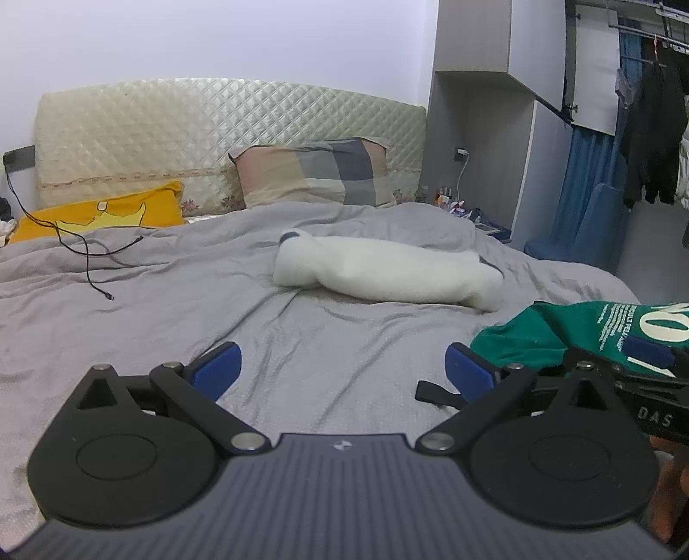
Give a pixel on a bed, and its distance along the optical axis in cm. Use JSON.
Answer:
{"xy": [150, 301], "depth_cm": 53.8}

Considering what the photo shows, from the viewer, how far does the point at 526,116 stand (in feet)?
4.670

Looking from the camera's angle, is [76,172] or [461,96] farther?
[461,96]

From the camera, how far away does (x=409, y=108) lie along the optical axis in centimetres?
146.9

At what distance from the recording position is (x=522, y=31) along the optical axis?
107.3 centimetres

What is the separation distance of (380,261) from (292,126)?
834mm

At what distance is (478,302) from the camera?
62.4 centimetres

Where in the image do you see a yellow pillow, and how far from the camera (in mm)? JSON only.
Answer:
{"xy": [107, 215], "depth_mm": 774}

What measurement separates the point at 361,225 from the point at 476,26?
126.0 cm

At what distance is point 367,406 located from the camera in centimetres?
37.5

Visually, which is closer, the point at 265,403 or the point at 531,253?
the point at 265,403

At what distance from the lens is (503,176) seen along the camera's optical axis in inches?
65.09

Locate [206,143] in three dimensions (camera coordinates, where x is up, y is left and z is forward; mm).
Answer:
(482, 513, 1063)

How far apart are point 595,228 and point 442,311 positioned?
4.799 ft

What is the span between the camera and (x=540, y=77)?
1.282 meters

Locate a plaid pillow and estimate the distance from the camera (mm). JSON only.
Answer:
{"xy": [314, 172], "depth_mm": 1190}

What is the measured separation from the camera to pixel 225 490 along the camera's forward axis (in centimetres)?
4.4

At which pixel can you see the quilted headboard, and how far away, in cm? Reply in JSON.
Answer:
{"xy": [172, 129], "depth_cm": 97.1}

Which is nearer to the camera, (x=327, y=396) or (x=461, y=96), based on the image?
(x=327, y=396)

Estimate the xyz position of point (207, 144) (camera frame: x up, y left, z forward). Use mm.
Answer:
(476, 510, 1067)

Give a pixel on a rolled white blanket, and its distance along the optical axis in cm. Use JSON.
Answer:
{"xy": [387, 273], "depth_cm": 63.5}

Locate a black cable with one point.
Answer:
(86, 254)

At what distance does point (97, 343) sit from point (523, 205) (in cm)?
198.4
